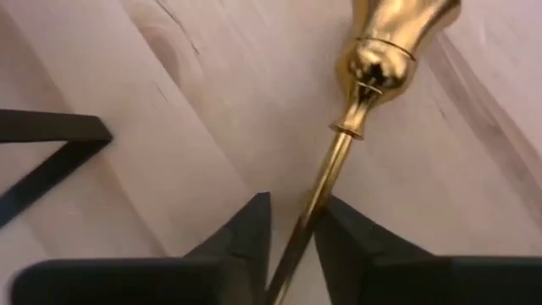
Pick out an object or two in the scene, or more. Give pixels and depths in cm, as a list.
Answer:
- brass candle stick holder [382, 58]: 7.0 cm

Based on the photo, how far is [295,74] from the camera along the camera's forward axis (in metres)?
0.09

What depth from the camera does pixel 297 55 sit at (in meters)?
0.09

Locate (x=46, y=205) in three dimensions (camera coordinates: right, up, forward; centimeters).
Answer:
(-8.4, -1.9, 10.3)

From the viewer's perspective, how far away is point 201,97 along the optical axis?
0.10 metres

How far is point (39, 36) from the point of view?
97 mm

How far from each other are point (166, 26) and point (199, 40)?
0.041 feet

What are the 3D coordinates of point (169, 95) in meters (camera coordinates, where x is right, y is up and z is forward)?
(-0.035, 0.021, 0.097)

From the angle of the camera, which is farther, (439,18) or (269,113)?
(269,113)

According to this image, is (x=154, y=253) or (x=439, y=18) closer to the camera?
(x=439, y=18)

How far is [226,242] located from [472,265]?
0.155 ft

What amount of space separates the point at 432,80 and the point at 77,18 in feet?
0.41

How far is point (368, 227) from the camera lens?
73 millimetres

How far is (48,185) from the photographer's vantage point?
102 millimetres

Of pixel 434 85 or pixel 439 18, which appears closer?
pixel 439 18

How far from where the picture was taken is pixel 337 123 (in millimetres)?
77

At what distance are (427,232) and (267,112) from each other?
0.07m

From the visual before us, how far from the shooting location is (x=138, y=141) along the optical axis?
99mm
